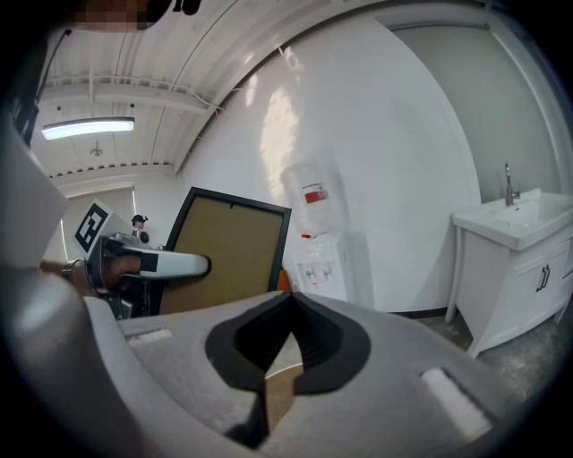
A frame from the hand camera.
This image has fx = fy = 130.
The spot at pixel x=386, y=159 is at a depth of 28.9 inches.
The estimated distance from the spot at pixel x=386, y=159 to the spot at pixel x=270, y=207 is 37.0 inches.
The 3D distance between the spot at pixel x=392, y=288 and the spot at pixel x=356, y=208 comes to 26.9 inches.
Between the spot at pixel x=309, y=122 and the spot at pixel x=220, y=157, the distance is 51.7 inches.
